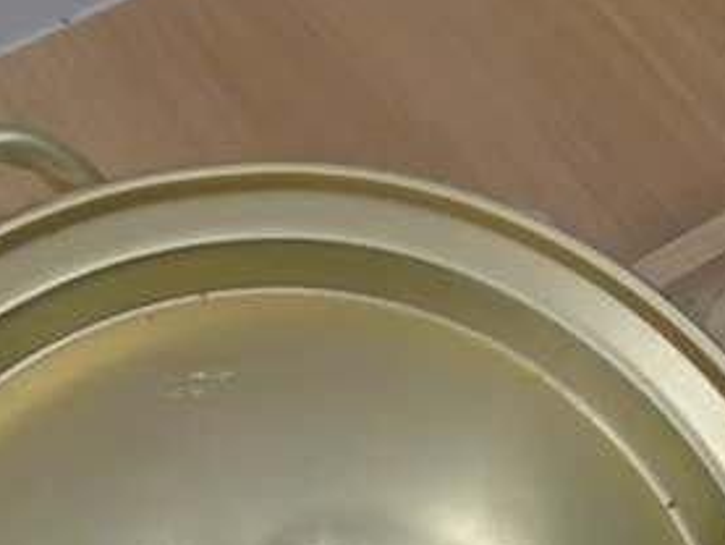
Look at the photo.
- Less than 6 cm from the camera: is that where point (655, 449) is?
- No.
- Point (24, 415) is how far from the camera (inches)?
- Around 6.2 in.
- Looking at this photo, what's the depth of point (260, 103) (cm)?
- Around 27.6 cm.
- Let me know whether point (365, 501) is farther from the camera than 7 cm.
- Yes.
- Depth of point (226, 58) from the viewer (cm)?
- Around 28.3 cm.
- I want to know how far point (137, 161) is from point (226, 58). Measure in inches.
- Around 1.6 in.
